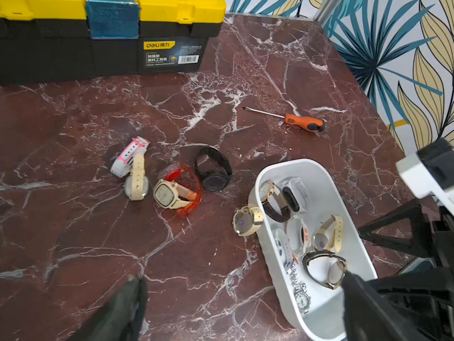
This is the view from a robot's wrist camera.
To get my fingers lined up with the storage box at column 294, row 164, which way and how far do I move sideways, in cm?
9.3 cm to the right
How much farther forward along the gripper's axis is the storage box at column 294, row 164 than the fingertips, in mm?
312 mm
